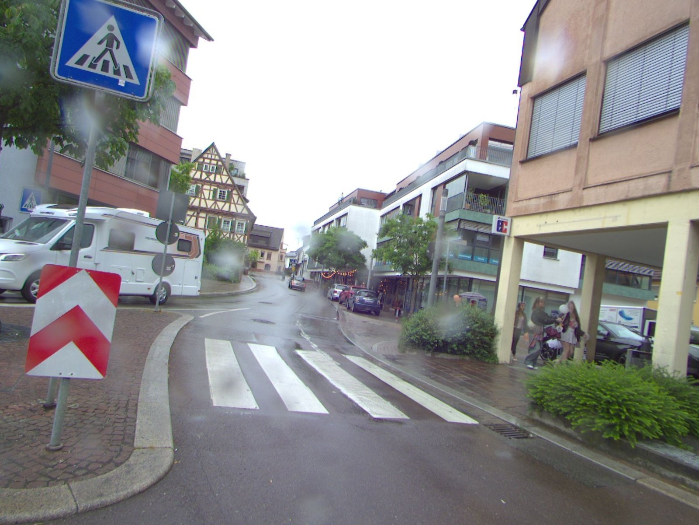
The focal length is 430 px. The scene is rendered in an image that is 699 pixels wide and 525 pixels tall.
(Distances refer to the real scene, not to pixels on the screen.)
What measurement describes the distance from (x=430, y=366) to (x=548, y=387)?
3.98 m

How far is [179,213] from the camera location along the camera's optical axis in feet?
36.8

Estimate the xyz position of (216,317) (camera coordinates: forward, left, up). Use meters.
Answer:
(12.55, 3.94, -1.56)

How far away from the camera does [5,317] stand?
7396 millimetres

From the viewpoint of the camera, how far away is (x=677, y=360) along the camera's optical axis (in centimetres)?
700

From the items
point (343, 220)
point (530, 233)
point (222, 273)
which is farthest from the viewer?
point (343, 220)

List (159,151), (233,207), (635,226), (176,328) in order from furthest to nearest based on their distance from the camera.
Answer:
(233,207) > (159,151) > (176,328) > (635,226)

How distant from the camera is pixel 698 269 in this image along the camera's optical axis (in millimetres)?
7139

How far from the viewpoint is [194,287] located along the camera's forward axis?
15.3 m

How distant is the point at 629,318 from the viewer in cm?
1427

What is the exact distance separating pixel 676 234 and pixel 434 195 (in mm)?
25208

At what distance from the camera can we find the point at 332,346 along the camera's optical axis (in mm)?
10653

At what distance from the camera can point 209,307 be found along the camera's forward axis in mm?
15752

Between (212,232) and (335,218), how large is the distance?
53.8 ft

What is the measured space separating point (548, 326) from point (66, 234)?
1222 cm

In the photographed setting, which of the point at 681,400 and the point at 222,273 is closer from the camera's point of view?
the point at 681,400

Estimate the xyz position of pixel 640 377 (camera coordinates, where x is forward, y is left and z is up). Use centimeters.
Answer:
(629, -413, -158)

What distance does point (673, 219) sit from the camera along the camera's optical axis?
7362mm

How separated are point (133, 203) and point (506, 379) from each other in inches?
680

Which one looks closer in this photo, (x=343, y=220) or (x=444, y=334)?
(x=444, y=334)

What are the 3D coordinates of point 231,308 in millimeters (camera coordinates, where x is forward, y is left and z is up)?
(16520, 4584, -1730)

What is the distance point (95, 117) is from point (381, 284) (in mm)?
50082

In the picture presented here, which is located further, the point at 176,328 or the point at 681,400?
the point at 176,328
